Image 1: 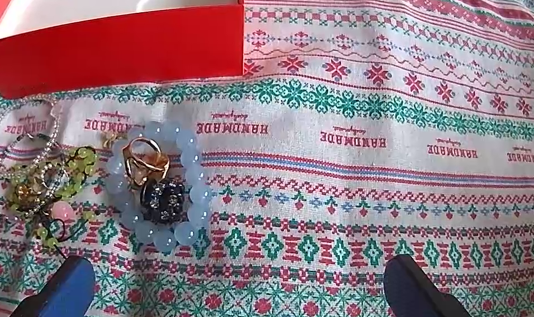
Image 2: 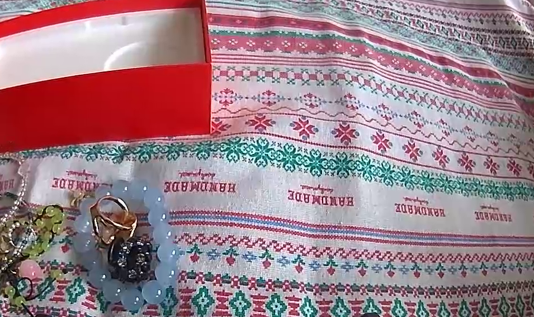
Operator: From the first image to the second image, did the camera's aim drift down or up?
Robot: up
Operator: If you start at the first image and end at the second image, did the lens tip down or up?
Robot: up
